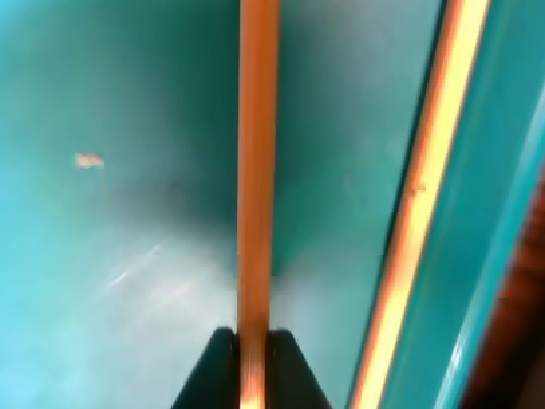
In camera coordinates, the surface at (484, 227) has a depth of 3.7 inches.
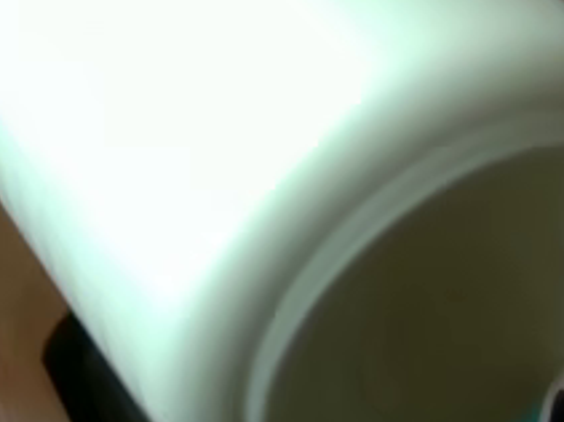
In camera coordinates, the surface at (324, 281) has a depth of 2.8 inches.
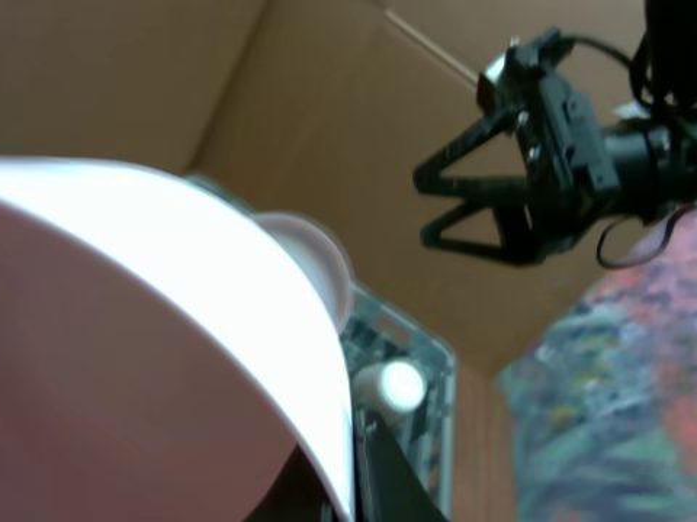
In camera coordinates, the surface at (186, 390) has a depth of 4.6 inches.
